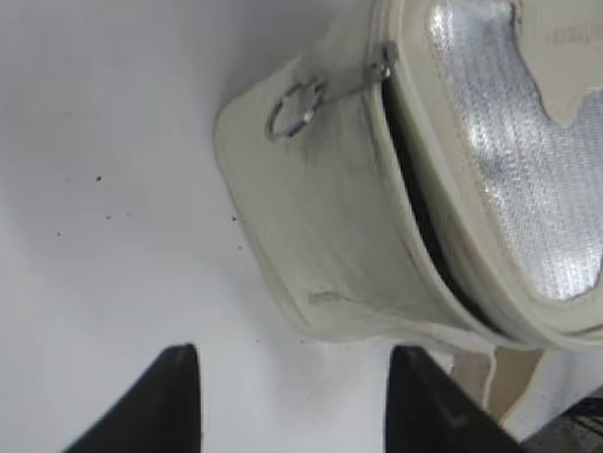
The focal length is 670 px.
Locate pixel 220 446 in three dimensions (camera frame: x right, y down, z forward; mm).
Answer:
(-37, 99, 306)

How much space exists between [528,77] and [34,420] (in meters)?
0.231

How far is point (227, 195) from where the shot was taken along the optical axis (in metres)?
0.328

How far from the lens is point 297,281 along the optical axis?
0.301 meters

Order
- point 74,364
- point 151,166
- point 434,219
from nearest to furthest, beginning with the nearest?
point 434,219
point 74,364
point 151,166

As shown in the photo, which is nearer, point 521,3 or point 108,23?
point 521,3

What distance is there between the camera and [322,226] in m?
0.265

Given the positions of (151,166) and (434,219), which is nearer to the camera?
(434,219)

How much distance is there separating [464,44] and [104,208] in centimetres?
16.7

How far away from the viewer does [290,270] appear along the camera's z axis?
0.301m

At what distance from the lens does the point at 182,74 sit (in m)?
0.328

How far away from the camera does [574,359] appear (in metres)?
0.428

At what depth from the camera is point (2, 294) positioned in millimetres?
272

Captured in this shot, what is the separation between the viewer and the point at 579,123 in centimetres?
25.1

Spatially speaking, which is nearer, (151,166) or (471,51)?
(471,51)

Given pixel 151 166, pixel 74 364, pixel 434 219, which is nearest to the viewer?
pixel 434 219

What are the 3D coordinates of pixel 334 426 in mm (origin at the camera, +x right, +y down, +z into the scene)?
(16, 99, 336)

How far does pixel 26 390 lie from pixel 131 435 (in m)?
0.209

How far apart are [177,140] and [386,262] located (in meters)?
0.133

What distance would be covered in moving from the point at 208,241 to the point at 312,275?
61 mm

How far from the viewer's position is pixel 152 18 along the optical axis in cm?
32.5

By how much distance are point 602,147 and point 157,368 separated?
20.7cm

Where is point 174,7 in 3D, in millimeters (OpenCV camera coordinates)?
(-63, -109, 332)
